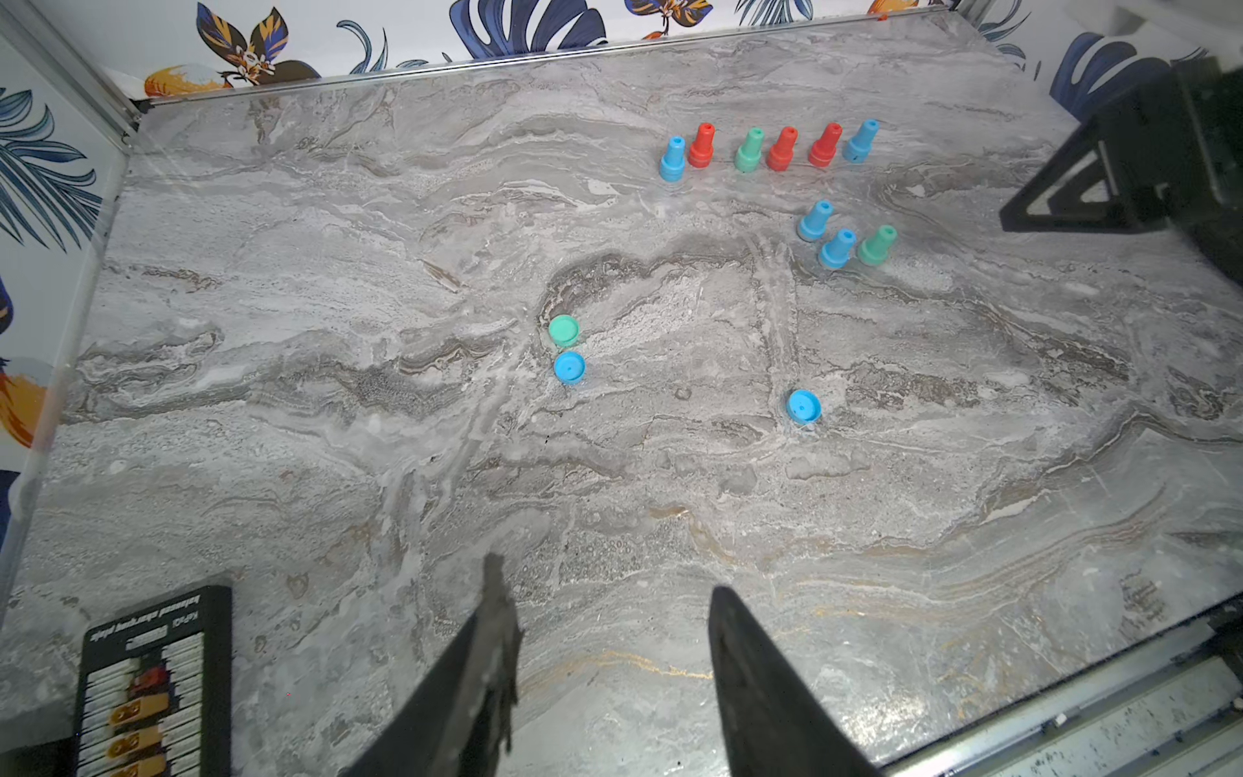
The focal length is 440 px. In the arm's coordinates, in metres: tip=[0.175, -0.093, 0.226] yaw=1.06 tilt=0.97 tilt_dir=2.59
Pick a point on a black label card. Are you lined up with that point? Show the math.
Black label card: pixel (154, 680)
Spot straight below the gripper: (589, 619)
Offset right in the image ≈ -0.246 m
Offset up in the image ≈ -0.030 m
Image right, in the arm's axes = (cos(yaw), sin(yaw)) = (cos(1.06), sin(1.06)) = (0.489, 0.872)
Image up, in the arm's axes = (-sin(yaw), cos(yaw)) = (-0.872, 0.489)
Move = offset right × image right + offset up × image up = -0.246 × (0.489, 0.872) + (-0.030) × (-0.872, 0.489) = (-0.094, -0.229) m
Goal = tip + move = (0.175, -0.093) + (-0.094, -0.229) = (0.081, -0.322) m
Distance to move = √((-0.094)² + (-0.229)²) = 0.248 m
Lined up (within 0.02 m)? 0.248 ≥ 0.02, so no
